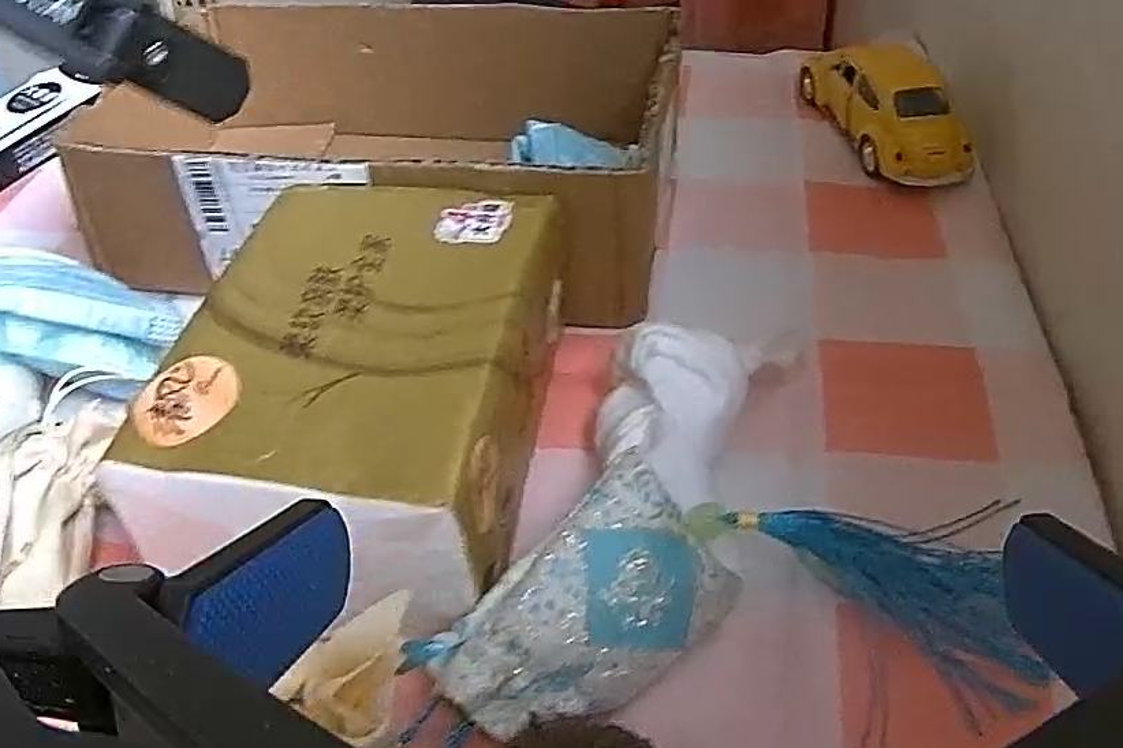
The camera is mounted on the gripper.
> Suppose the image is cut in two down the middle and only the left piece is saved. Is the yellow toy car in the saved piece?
No.
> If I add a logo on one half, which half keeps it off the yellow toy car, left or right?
Left.
